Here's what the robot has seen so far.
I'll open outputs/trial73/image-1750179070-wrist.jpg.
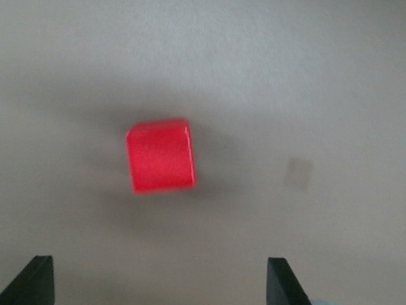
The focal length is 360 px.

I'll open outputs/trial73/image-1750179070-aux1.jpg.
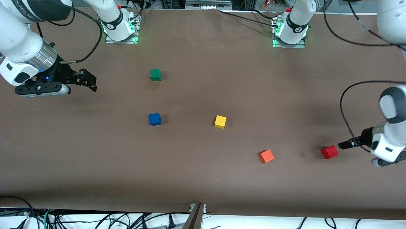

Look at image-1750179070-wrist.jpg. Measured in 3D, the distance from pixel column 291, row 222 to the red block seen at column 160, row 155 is 15.0cm.
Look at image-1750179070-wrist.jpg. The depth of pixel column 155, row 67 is 30.9cm.
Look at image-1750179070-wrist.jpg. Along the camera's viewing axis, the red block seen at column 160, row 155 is 27.7cm out.
